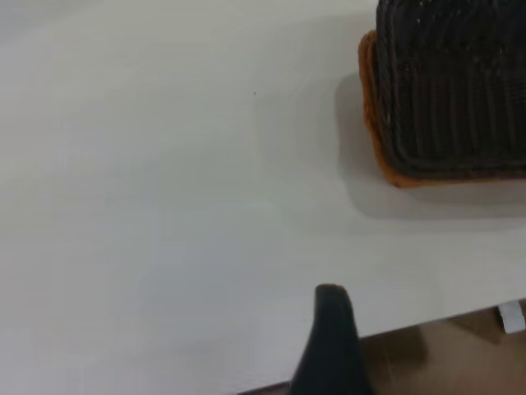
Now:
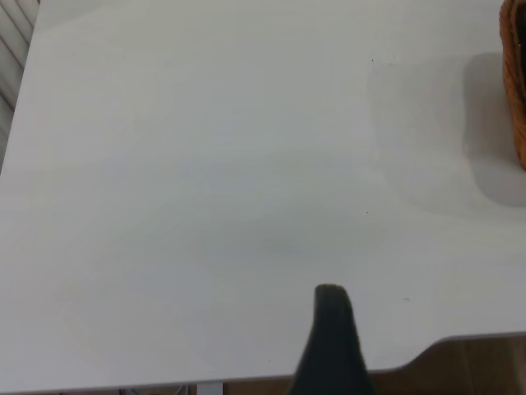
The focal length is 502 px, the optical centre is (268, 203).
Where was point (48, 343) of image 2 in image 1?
out of view
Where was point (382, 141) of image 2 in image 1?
[269, 169]
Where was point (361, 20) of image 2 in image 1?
[238, 45]
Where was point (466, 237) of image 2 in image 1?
[345, 252]
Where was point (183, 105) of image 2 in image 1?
[74, 150]
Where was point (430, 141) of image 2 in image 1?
[310, 165]
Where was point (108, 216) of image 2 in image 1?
[14, 275]
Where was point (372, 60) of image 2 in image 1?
[253, 87]
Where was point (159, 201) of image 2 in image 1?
[64, 253]
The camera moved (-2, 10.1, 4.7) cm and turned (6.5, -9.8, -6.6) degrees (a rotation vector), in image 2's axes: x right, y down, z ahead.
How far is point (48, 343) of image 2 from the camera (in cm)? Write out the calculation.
Same point in image 1: out of view, so can't triangulate
Depth by eye ≈ 47.4 cm
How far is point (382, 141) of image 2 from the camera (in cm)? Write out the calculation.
Same point in image 1: (269, 169)
Lens distortion: small
Corrected for the turn = (269, 169) rotated by (-6.5, 9.8, 6.6) degrees = (356, 231)
Disparity in y = 231 − 141 = 90 px
Pixels from centre = 231 − 203 = 28 px
Depth = (focal length × move down − pixels from centre × move ahead) ÷ disparity = (502 × 10.1 − 28 × 4.7) ÷ 90 = (5070.2 − 131.6) ÷ 90 = 4938.6 ÷ 90 = 54.9 cm
